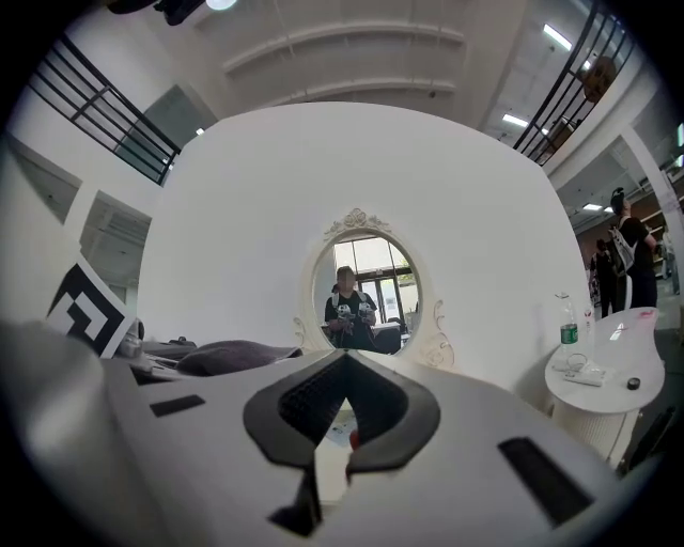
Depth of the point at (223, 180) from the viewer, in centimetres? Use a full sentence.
Seen from the camera, the point at (223, 180) lies at a depth of 78.8 cm.
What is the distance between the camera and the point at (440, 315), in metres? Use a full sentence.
The point at (440, 315) is at a depth of 0.571 m.
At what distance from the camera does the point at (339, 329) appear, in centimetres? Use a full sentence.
Looking through the camera, the point at (339, 329) is about 64.8 cm away.
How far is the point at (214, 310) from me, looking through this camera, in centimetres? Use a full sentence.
The z-distance from the camera to the point at (214, 310) is 68.2 cm.
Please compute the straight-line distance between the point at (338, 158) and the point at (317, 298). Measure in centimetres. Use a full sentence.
Taking depth into account, the point at (338, 158) and the point at (317, 298) are 72.1 cm apart.
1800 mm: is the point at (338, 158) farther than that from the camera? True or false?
False.
